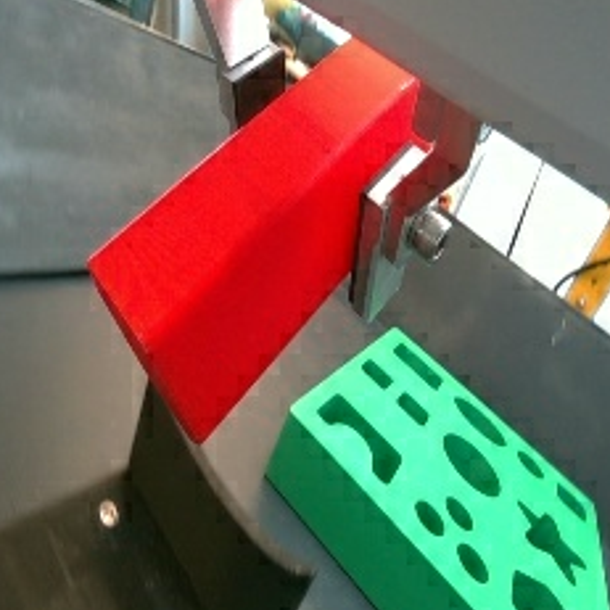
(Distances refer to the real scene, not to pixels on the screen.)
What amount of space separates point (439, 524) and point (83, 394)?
252mm

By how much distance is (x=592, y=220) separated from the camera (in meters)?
1.08

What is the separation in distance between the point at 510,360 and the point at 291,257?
0.49 m

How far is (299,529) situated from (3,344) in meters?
0.23

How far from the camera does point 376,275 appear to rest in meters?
0.12

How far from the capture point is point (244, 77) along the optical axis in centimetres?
13.4

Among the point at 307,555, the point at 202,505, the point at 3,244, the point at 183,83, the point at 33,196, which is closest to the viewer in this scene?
the point at 202,505

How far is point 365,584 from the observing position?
27.0 cm

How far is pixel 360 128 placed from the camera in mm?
115

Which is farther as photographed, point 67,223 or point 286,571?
point 67,223

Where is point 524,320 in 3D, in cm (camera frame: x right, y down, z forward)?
(27.2, 1.5, 51.6)

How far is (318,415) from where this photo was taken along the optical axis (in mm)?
293

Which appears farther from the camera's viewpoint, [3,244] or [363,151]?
[3,244]

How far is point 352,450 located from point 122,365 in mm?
181

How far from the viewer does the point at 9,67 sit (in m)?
0.34

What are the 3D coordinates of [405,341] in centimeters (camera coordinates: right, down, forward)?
(11.2, 3.1, 46.3)

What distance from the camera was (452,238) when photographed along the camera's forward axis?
0.56 meters

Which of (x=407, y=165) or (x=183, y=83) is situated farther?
(x=183, y=83)

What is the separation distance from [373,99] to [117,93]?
0.38m

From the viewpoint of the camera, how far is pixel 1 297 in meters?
0.30

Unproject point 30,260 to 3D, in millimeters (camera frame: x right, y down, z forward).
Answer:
(-223, -27, 326)

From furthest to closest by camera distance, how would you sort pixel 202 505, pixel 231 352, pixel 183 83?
pixel 183 83, pixel 202 505, pixel 231 352

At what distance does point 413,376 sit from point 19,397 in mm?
327
